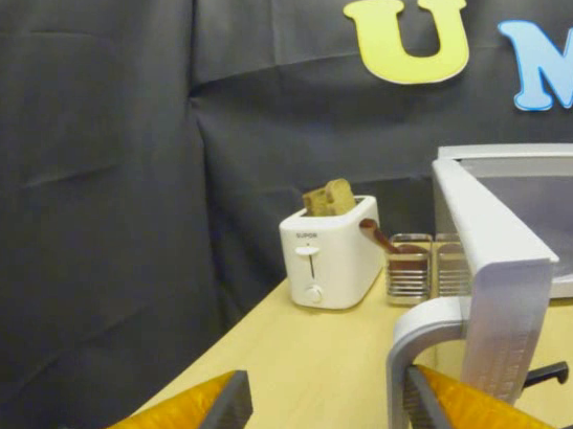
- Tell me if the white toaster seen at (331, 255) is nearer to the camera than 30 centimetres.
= No.
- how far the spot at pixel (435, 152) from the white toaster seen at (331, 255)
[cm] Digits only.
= 47.0
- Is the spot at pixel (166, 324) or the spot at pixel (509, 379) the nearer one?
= spot at pixel (509, 379)
